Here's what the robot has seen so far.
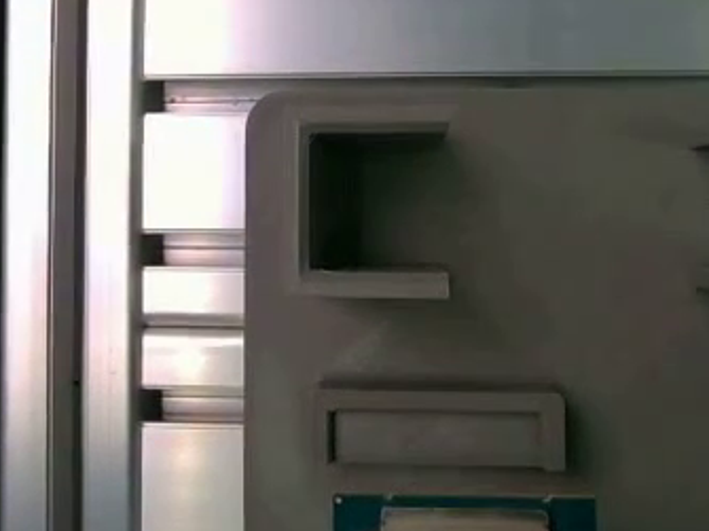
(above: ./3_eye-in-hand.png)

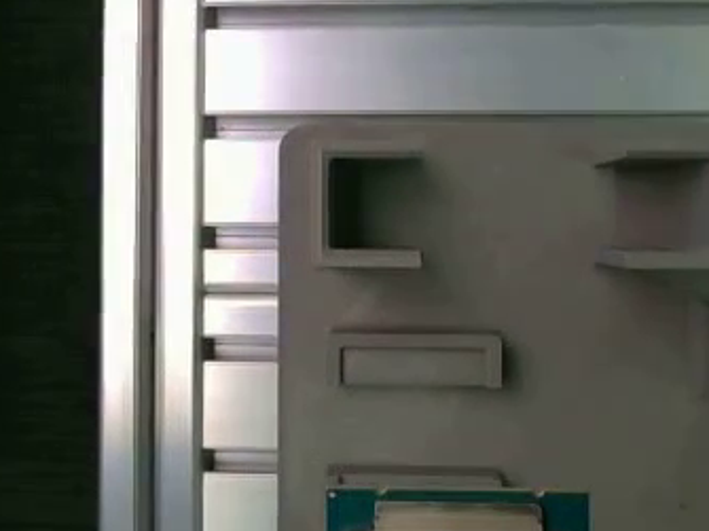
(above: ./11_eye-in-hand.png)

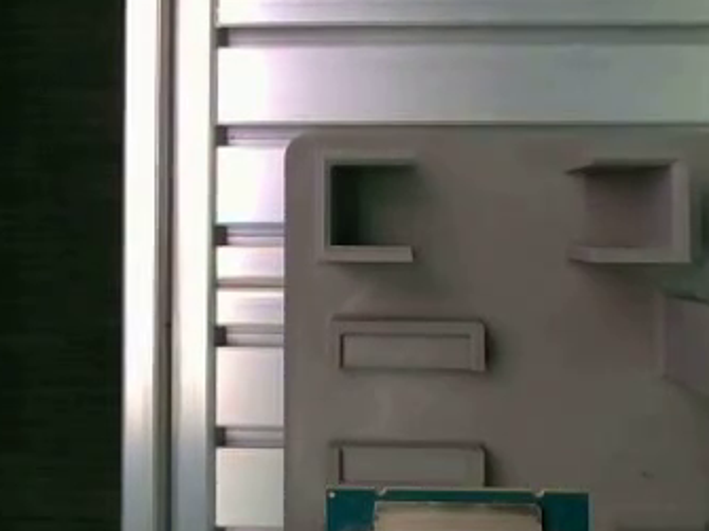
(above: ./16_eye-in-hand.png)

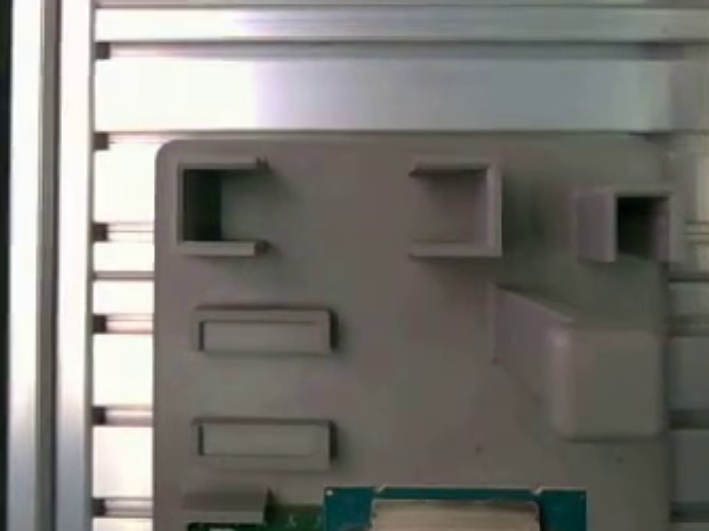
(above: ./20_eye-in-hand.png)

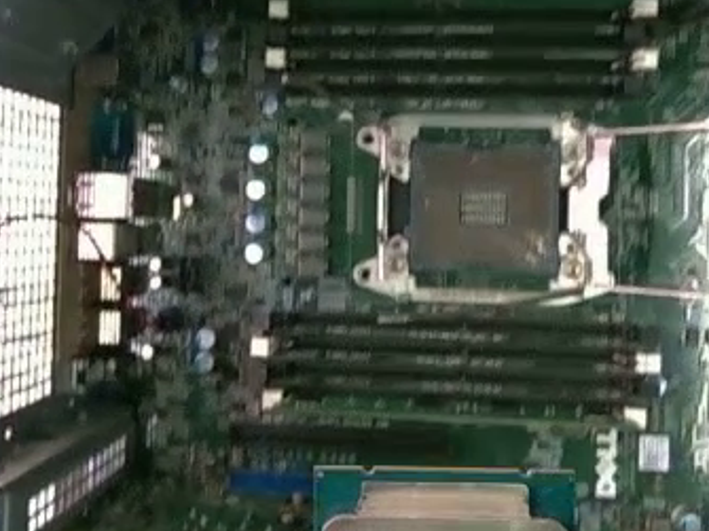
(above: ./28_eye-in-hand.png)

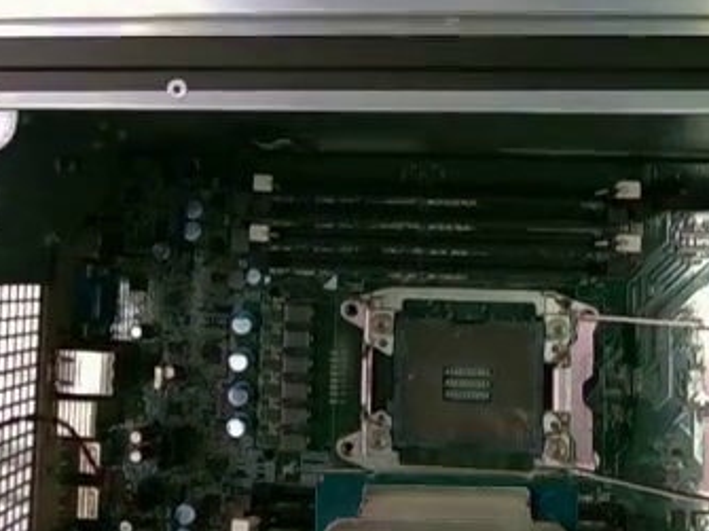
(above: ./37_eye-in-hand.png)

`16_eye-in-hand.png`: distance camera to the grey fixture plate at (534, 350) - 32.6 cm.
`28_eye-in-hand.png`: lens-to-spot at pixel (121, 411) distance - 34.7 cm.
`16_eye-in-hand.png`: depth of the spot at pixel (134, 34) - 32.5 cm.
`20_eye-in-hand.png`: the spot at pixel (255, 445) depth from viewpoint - 35.3 cm.
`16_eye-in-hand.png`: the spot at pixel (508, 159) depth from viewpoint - 32.3 cm.
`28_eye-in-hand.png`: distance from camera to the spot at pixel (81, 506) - 30.2 cm.
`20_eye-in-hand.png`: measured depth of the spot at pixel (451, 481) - 36.2 cm.
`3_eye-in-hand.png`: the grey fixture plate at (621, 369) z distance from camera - 20.5 cm.
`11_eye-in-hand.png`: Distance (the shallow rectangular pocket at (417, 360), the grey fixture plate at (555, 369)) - 4.8 cm.
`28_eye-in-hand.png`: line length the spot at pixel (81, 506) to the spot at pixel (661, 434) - 22.0 cm.
